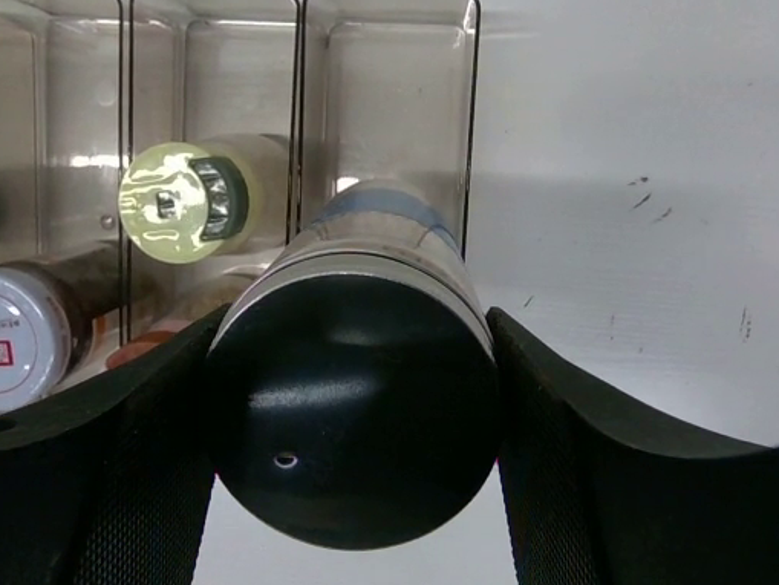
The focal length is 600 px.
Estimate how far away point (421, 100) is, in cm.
32.4
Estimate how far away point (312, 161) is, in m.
0.331
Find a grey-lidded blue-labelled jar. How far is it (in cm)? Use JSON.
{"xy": [355, 394], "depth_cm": 10.5}
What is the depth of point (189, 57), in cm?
32.9
